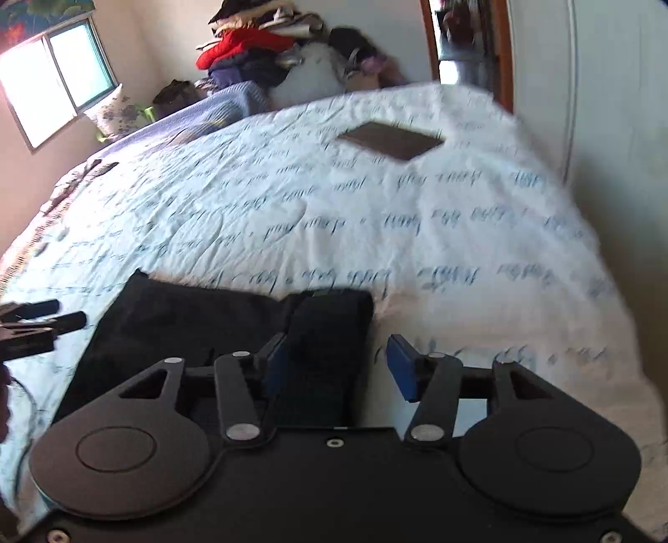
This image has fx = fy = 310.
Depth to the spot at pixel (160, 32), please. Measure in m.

~2.016 metres

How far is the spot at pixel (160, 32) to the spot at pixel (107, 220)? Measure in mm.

~2980 millimetres

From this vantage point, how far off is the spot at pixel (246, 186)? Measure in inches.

~16.0 inches

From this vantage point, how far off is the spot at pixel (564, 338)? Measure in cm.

~14.9 centimetres

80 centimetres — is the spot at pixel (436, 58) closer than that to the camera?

no

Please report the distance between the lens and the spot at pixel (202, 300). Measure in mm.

~251 millimetres

